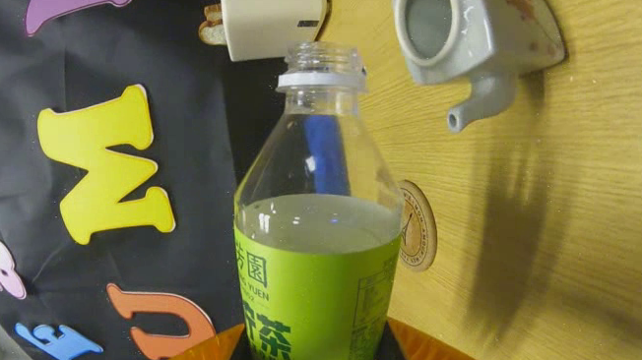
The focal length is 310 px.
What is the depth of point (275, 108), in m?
0.571
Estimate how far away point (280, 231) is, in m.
0.089
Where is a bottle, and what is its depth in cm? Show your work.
Position in the image: (316, 196)
Edges: (235, 238), (399, 238)
Apparent size = 399 − 235 = 164 px
Physical size ≈ 5.2 cm
Depth = focal length × physical size / apparent size = 310 × 5.2 / 164 = 9.8 cm
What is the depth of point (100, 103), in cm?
50.1
